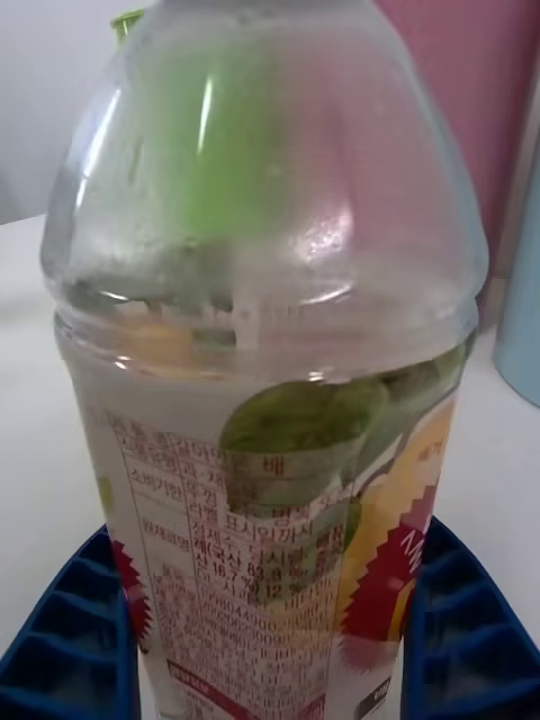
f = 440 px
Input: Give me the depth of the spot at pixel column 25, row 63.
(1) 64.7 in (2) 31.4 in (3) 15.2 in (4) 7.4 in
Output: 2
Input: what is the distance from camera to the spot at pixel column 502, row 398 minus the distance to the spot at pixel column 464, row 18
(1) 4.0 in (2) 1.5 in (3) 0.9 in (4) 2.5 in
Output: 4
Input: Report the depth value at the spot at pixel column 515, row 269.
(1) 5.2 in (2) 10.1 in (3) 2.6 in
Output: 2
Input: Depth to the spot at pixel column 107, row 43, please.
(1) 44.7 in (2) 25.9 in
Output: 2
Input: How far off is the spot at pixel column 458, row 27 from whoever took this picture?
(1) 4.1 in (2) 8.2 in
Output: 2
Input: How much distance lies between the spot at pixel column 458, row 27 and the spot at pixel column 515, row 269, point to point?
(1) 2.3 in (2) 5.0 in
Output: 2
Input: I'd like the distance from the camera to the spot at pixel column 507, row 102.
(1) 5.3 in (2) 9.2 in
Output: 2
